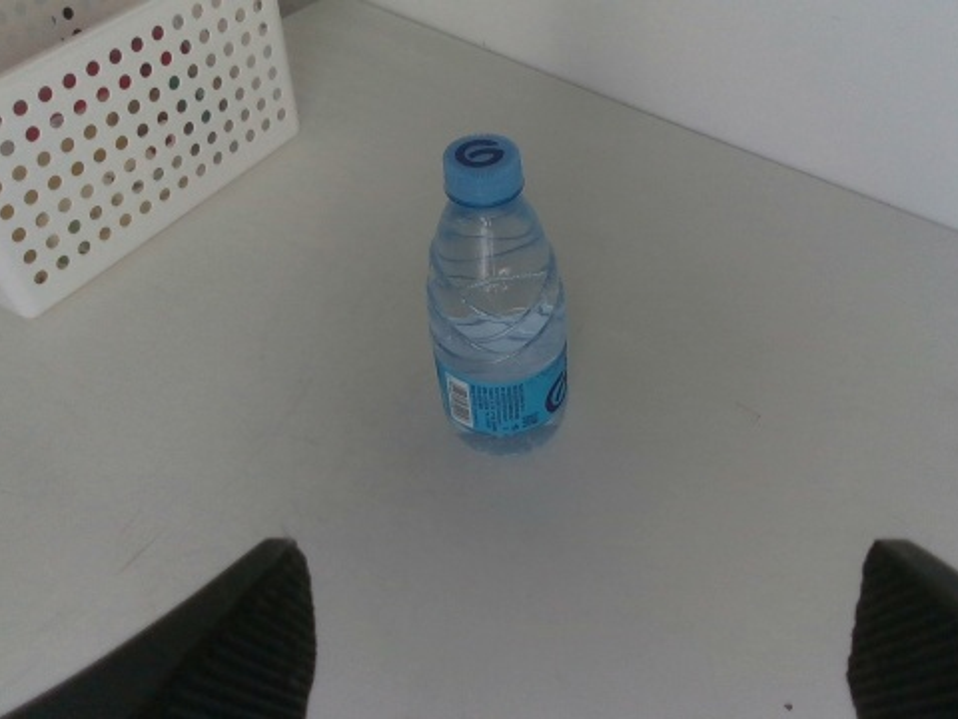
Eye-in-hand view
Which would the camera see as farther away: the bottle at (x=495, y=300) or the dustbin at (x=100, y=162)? the dustbin
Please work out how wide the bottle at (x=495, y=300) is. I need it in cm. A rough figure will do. 6 centimetres
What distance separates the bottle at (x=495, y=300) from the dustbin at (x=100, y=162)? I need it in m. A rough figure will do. 0.29 metres
